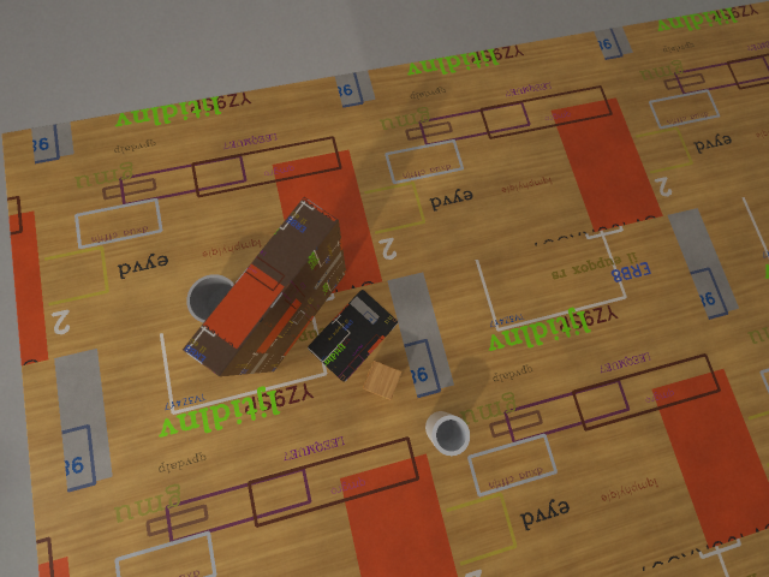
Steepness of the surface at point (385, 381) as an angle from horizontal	0 degrees
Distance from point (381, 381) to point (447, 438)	0.09 metres
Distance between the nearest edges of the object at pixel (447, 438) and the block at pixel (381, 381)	0.04 metres
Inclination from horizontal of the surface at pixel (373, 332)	0 degrees
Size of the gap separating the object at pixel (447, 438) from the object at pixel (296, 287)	0.16 metres
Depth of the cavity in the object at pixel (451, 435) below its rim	0.04 metres
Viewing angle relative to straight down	12 degrees
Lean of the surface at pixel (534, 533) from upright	90 degrees
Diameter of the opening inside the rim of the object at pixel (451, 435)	0.03 metres
